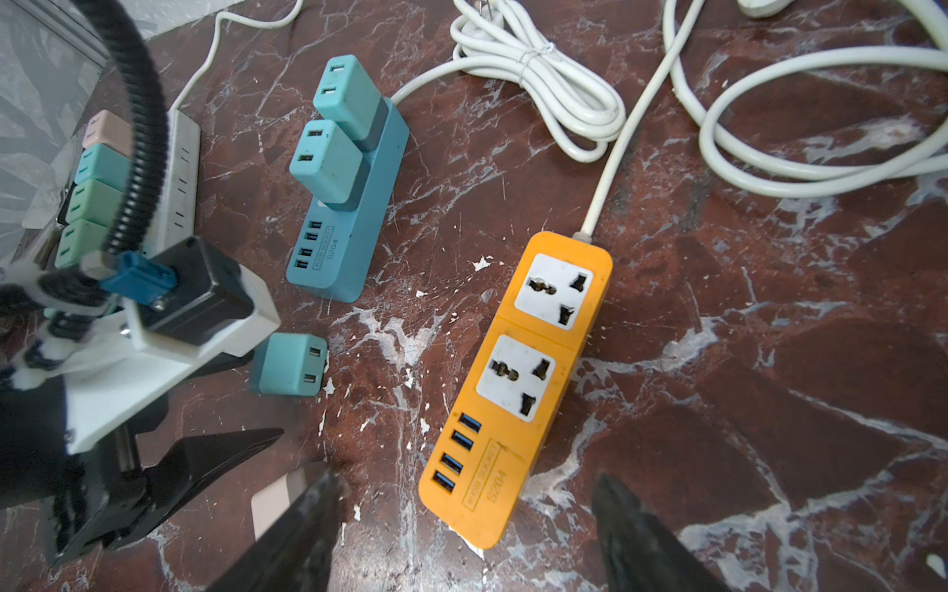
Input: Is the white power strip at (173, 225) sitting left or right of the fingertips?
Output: left
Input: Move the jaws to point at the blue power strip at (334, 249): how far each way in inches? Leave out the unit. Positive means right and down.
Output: (-3.8, -0.3)
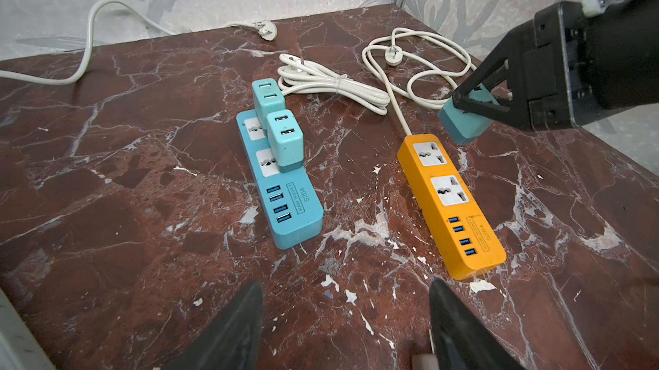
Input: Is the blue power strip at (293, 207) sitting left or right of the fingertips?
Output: left
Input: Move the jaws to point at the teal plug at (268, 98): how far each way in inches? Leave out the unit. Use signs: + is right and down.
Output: (-3.1, -0.9)
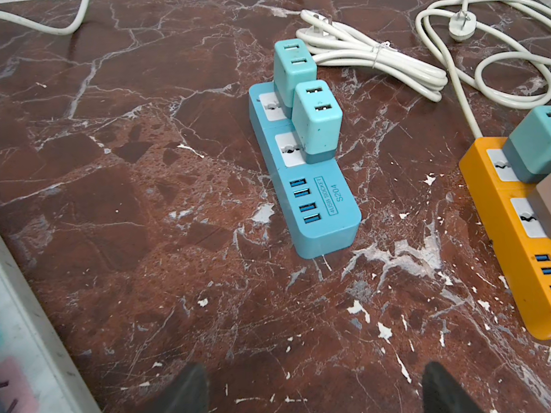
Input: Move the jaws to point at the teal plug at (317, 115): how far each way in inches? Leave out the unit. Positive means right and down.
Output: (0.1, -1.2)
